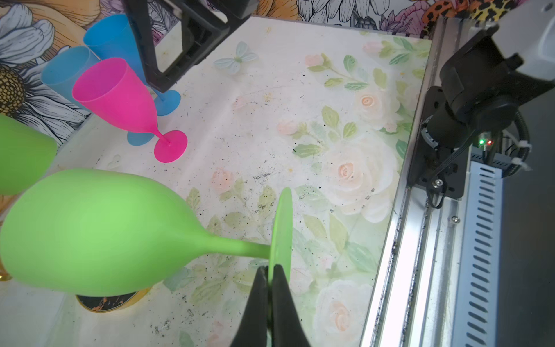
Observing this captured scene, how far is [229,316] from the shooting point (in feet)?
0.92

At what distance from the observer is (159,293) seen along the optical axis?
0.30 m

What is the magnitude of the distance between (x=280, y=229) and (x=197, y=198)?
0.973 feet

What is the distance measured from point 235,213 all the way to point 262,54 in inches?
15.01

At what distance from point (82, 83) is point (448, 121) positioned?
535mm

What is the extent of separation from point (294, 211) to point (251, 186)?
88 mm

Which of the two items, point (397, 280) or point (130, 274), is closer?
point (130, 274)

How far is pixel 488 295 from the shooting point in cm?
25.9

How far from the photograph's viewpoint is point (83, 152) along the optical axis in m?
0.44

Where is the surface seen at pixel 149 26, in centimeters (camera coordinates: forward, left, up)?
(12.7, 8.7, 9.3)

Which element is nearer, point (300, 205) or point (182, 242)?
point (182, 242)

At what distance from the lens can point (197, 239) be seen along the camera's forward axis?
0.342 feet

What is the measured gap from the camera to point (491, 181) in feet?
1.01

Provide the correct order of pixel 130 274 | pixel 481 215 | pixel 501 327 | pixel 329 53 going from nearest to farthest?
pixel 130 274, pixel 501 327, pixel 481 215, pixel 329 53

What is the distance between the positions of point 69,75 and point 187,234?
42.7 centimetres

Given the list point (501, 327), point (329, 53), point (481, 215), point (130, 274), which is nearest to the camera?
point (130, 274)

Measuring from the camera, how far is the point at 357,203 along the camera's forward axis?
1.051 feet

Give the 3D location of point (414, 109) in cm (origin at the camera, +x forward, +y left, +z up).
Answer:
(37.3, -25.6, 11.2)

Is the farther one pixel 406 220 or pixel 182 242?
pixel 406 220

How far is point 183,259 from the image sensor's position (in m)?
0.10

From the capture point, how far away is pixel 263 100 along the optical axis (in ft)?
1.41

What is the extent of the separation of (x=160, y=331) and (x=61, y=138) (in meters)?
0.52

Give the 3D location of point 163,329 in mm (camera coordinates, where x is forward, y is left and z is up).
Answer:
(285, 166, -210)
